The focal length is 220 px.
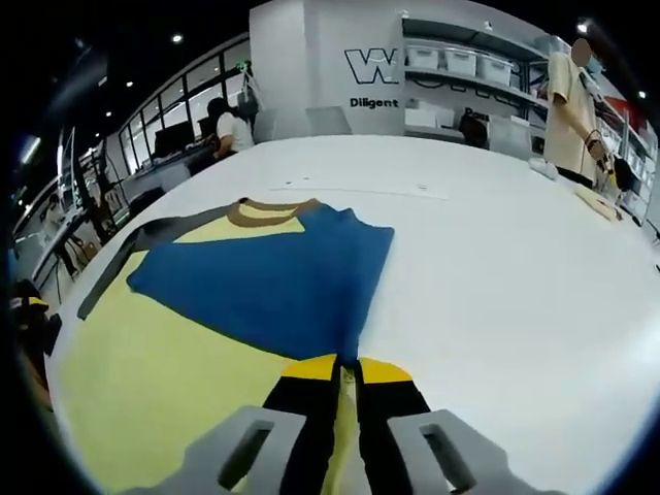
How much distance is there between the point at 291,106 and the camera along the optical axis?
1.816 meters

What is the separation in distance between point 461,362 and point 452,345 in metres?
0.014

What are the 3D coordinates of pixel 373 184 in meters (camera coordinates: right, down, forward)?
(0.051, -0.121, 0.336)

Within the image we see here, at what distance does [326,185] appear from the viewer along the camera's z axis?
0.343 m

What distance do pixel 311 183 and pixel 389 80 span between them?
228.0 centimetres

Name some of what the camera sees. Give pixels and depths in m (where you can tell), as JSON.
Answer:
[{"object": "standing person", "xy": [572, 108]}, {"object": "blue sleeve", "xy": [269, 285], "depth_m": 0.167}, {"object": "grey sleeve", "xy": [140, 236]}, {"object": "white table", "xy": [517, 269], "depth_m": 0.168}, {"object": "collar", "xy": [271, 211], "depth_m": 0.276}, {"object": "yellow shirt", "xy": [144, 383]}]

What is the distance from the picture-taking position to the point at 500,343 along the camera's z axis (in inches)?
4.56

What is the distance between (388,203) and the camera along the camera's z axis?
279mm

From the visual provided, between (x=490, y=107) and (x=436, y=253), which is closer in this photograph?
(x=436, y=253)

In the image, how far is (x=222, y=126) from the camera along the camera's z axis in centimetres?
136.8

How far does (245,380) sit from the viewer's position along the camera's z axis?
111 millimetres

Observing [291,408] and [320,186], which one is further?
[320,186]

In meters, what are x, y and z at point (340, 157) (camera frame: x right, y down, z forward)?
(-0.004, -0.248, 0.492)

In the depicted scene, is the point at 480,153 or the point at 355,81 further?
the point at 355,81

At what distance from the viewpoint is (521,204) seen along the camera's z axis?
28.1cm

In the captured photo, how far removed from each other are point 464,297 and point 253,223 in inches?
9.65

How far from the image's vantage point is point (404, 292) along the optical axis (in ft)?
0.534

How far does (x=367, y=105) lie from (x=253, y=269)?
8.069 feet
